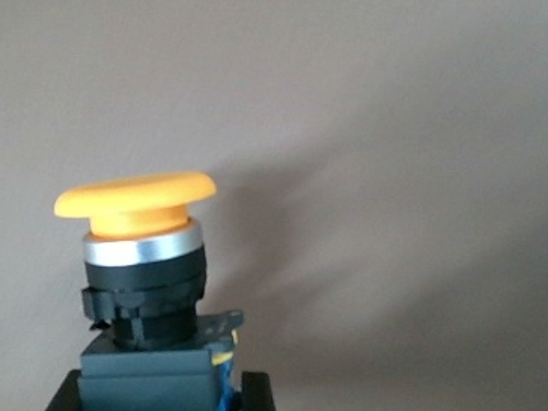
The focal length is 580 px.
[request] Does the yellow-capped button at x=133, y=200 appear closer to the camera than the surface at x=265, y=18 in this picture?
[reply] Yes.
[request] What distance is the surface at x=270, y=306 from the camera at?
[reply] 201 mm from the camera.
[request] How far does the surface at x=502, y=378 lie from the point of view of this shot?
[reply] Close to 195 mm.
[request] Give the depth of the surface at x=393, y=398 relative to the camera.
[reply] That's 198 mm.
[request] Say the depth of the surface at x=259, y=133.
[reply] About 200 mm.
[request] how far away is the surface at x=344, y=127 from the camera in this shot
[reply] That's 197 mm.
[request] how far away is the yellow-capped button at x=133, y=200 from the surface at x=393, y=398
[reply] ~119 mm
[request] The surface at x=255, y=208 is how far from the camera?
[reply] The camera is 201 mm from the surface at x=255, y=208.
